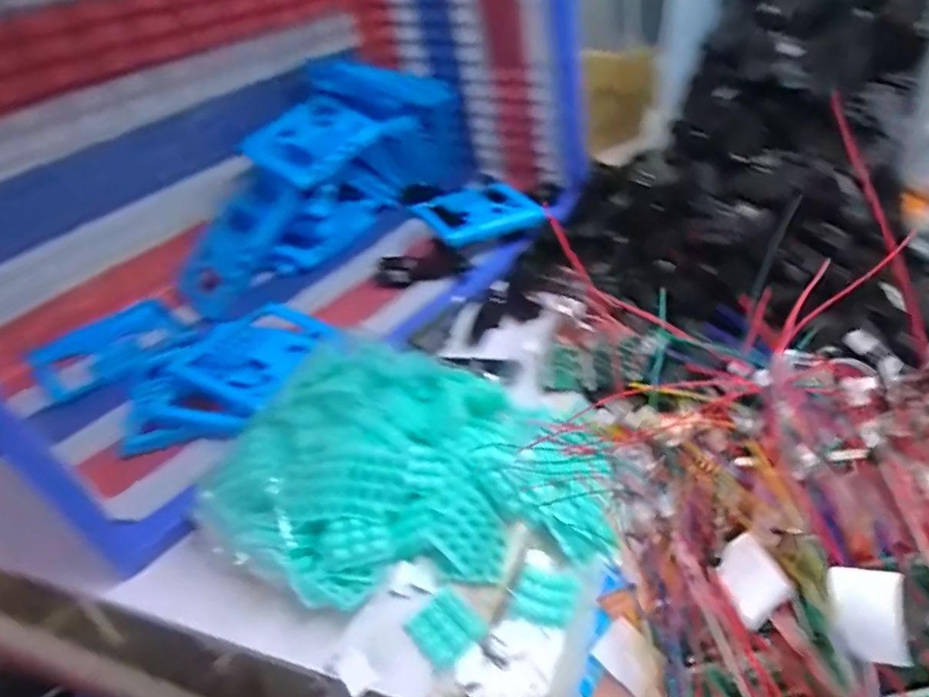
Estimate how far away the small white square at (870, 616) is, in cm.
19.9
